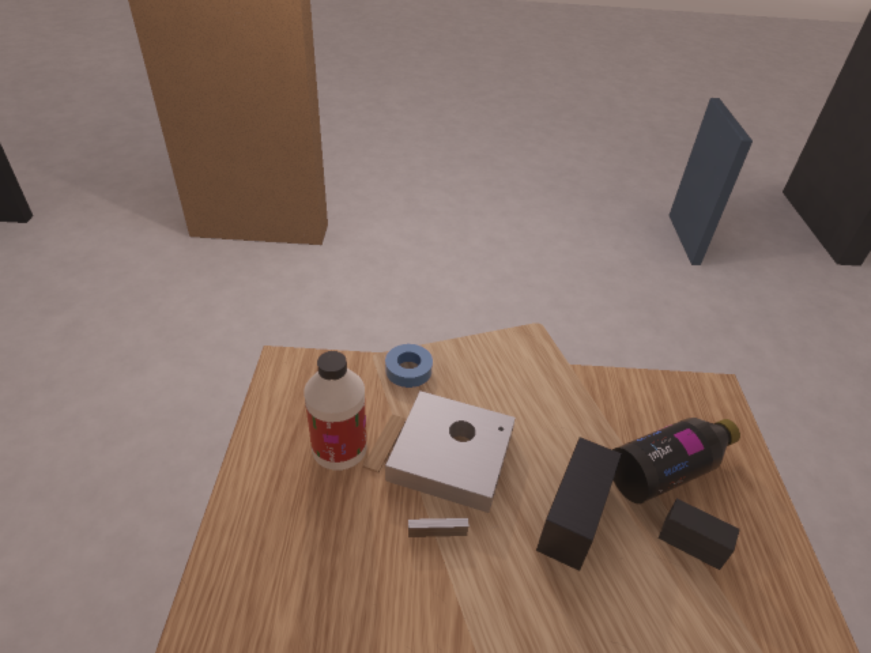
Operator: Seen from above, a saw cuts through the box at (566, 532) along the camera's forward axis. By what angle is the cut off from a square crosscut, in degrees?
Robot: Approx. 63 degrees
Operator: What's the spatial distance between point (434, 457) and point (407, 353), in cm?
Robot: Approx. 18.2 centimetres
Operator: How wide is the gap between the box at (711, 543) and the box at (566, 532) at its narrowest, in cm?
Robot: Approx. 6.4 centimetres
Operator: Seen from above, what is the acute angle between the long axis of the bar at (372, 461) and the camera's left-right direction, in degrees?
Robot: Approx. 69 degrees
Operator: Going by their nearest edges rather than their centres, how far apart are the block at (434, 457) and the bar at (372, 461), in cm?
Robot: Approx. 0.7 centimetres
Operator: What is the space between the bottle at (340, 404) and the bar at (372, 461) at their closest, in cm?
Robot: Approx. 0.6 centimetres
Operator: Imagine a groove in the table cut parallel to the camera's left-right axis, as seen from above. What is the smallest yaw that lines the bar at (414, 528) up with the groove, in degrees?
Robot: Approx. 3 degrees
